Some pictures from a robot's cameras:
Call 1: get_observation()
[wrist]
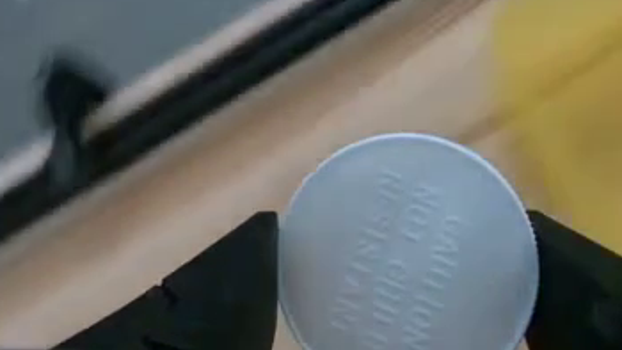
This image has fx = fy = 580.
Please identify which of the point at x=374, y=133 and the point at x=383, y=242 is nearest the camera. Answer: point at x=383, y=242
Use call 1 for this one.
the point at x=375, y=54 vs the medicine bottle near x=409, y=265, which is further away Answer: point at x=375, y=54
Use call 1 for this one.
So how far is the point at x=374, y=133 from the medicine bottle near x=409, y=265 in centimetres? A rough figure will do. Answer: 23
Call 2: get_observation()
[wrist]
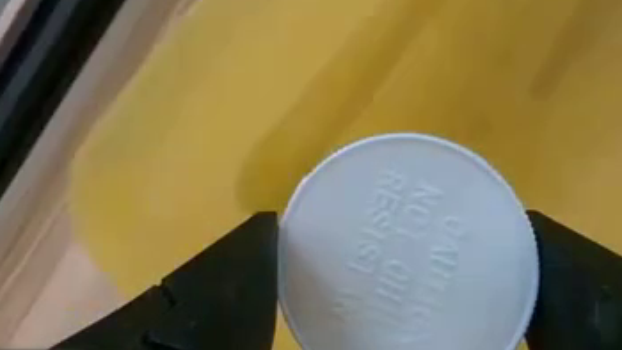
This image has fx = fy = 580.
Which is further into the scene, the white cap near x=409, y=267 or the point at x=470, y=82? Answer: point at x=470, y=82
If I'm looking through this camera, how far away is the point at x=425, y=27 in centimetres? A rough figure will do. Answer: 18
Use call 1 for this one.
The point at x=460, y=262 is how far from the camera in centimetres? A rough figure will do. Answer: 9
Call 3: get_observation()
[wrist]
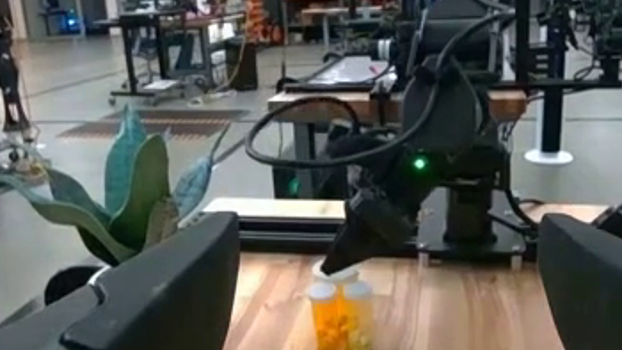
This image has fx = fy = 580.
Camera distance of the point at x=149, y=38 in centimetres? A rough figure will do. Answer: 551
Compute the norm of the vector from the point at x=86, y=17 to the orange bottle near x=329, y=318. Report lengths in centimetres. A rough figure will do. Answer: 589
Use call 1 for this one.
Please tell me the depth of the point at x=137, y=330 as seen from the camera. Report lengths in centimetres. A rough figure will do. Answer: 6
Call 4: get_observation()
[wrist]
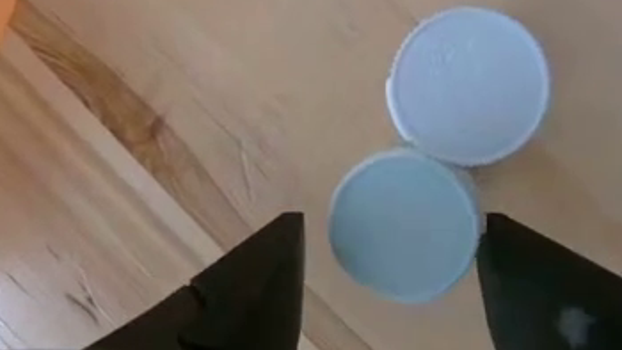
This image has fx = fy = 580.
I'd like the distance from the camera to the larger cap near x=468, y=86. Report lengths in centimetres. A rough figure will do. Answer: 9
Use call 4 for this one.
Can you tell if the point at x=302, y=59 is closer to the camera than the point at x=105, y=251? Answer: yes
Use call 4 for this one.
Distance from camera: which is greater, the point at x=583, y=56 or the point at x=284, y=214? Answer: point at x=583, y=56
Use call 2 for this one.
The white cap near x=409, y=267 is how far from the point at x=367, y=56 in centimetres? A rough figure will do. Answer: 10
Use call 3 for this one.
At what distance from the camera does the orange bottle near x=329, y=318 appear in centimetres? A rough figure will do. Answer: 55
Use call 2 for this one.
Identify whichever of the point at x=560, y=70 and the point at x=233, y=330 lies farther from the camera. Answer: point at x=560, y=70
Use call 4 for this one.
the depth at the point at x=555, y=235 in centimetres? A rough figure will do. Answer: 16
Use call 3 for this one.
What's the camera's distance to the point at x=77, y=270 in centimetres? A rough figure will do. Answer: 65
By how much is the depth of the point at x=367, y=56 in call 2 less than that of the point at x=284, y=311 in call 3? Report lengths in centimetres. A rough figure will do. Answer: 45
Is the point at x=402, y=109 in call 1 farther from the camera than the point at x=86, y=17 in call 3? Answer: no
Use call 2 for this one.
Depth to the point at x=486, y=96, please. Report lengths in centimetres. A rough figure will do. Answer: 17
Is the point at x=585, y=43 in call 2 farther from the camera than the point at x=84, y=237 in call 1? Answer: no
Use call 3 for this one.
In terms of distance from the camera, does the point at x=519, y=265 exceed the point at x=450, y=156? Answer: yes
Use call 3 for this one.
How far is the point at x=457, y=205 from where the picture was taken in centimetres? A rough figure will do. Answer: 70
